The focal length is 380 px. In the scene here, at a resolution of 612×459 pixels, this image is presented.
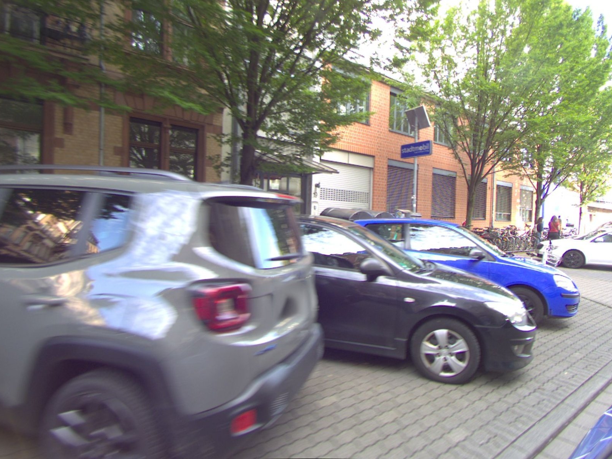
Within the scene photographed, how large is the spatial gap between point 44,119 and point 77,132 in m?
0.72

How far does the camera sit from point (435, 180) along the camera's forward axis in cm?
1971

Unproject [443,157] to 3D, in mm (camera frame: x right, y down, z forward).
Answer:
(7283, -3673, 19916)

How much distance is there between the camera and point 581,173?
22322 mm

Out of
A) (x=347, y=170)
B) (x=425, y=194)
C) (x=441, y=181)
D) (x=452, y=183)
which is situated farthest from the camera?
(x=441, y=181)

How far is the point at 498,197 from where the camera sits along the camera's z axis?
24107 millimetres

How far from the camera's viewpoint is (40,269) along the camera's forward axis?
200 cm

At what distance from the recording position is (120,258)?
74.3 inches

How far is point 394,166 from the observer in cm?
1754

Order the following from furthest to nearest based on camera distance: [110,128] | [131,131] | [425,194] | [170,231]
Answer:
[425,194], [131,131], [110,128], [170,231]

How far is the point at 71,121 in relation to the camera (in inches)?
369

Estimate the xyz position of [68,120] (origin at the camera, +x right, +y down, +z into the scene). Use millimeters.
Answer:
(-5780, -2553, 9323)

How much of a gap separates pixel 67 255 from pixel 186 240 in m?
0.65

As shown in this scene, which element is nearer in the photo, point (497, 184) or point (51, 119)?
point (51, 119)

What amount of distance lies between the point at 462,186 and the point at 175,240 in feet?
71.2

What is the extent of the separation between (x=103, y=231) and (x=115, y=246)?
10cm

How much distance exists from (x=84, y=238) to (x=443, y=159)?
20.2m

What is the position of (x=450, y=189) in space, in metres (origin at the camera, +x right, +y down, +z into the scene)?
(7.85, -2.11, 20.50)

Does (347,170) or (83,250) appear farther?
(347,170)

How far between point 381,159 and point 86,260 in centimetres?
1592

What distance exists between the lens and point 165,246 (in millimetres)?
1864

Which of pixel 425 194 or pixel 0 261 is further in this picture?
pixel 425 194

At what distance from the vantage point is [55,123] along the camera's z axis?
9.21 metres
